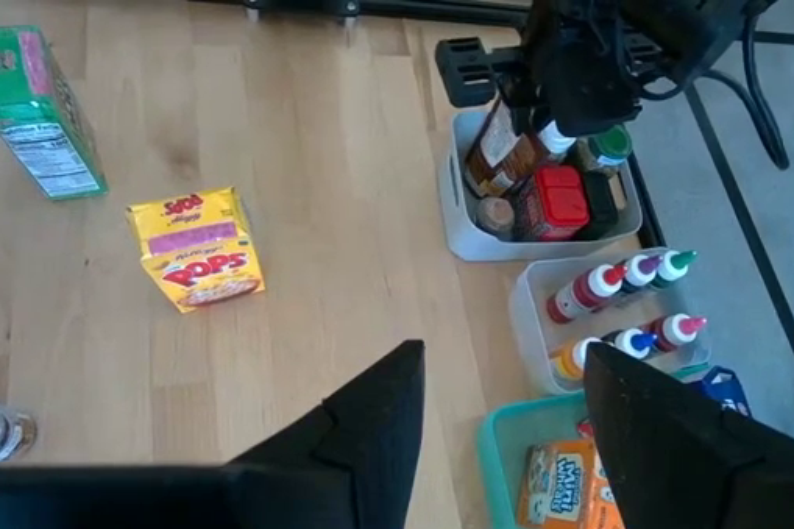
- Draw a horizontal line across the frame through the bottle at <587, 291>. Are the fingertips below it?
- Yes.
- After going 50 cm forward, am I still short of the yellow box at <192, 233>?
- No.
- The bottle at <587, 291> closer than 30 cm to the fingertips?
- No.
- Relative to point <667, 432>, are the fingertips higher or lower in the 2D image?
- The fingertips are higher in the 2D image.
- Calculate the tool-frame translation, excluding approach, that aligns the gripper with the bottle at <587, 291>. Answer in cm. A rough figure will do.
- The in-plane displacement from the gripper axis to the bottle at <587, 291> amounts to 11 cm to the right and 12 cm down.
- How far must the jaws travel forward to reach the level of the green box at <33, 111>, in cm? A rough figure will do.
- Looks like 26 cm.
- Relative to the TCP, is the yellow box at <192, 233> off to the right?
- No.
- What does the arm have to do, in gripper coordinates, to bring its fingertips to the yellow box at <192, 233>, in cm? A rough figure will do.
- Go 19 cm to the left, 4 cm down and 23 cm forward.
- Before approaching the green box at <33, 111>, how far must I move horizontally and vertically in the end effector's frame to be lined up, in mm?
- Aligning the claw with the green box at <33, 111> in the gripper frame takes 302 mm to the left and 42 mm up.
